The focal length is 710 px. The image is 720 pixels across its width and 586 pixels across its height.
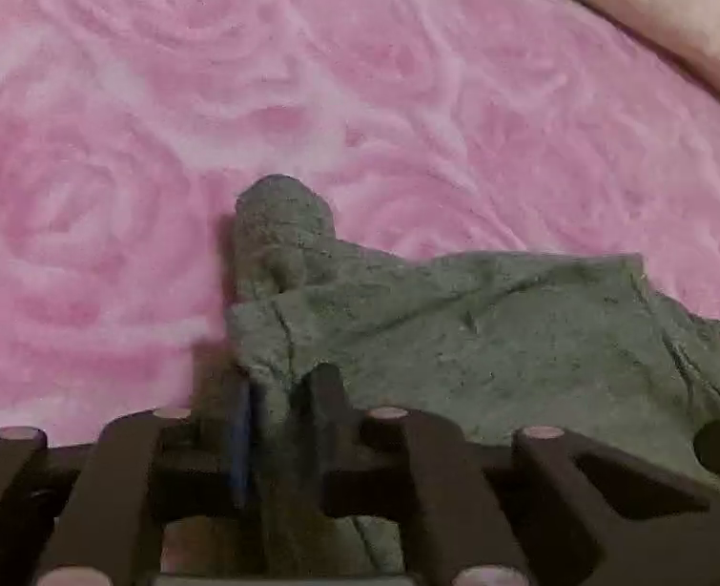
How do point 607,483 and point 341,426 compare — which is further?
point 341,426

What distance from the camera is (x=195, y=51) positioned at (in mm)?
235

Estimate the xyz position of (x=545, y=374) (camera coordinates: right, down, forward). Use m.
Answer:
(0.059, 0.026, 0.221)

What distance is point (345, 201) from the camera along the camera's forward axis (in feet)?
0.773

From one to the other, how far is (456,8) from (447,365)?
0.267 meters

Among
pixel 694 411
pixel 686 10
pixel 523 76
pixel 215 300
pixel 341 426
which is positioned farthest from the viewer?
pixel 686 10

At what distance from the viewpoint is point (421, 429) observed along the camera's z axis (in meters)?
0.105

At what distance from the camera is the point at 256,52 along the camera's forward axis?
0.254m

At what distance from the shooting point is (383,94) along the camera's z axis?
0.288 meters

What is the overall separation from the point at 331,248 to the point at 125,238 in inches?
2.19

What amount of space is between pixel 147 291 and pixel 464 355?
9.2 centimetres

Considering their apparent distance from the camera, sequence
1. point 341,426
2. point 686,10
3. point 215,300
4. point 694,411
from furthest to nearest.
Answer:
1. point 686,10
2. point 694,411
3. point 215,300
4. point 341,426

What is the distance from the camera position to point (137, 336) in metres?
0.164

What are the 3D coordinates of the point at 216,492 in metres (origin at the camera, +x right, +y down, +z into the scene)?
(-0.020, 0.029, 0.098)

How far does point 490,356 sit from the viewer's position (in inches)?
8.36

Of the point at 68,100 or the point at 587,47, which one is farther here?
the point at 587,47

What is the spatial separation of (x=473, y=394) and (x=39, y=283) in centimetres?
12.1

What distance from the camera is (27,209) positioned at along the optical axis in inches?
6.46

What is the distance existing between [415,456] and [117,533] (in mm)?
41

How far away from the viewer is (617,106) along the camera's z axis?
451 millimetres

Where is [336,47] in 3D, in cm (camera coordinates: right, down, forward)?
(-0.9, -10.3, 28.8)

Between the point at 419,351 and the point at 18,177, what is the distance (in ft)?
0.386

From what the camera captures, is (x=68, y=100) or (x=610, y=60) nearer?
(x=68, y=100)
